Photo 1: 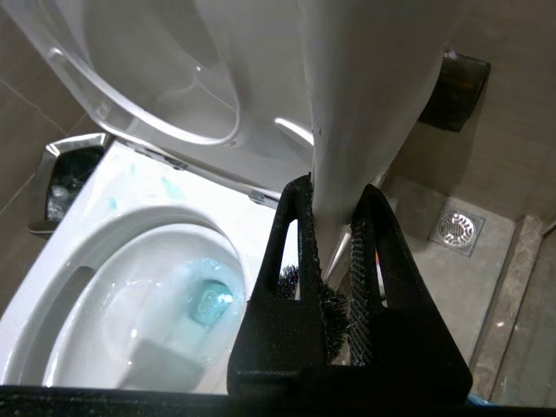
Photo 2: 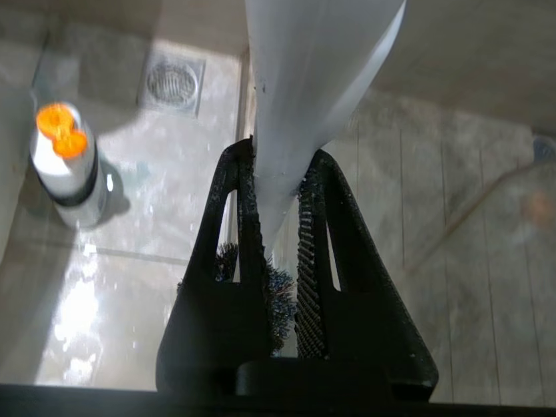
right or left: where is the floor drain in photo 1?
right

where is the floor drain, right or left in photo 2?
left

